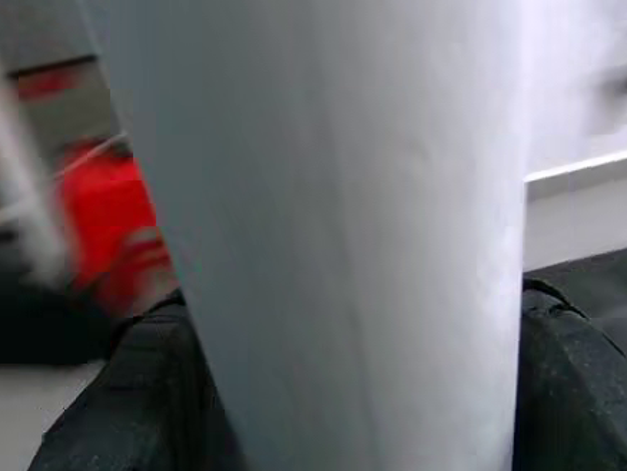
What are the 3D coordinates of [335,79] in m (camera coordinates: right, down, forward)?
(0.002, -0.014, 0.051)

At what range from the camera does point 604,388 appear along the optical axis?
0.065 m

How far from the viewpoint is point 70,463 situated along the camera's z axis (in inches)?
2.31

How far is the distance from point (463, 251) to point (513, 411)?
0.085 feet

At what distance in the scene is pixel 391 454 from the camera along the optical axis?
0.062 m

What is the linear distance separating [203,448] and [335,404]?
31 mm

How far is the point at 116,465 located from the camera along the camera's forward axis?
0.059m

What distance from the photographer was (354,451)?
6.2 cm

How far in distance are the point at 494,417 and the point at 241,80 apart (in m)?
0.047

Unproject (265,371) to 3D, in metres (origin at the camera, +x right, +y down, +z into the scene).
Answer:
(-0.005, 0.014, 0.060)

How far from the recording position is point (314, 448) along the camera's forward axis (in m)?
0.063

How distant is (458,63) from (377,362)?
0.029 metres

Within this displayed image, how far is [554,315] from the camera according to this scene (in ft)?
0.255

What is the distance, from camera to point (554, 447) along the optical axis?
2.72 inches

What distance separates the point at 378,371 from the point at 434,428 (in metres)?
0.011

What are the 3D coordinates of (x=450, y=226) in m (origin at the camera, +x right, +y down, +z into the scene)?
(0.013, -0.001, 0.055)

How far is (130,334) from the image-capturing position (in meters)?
0.076
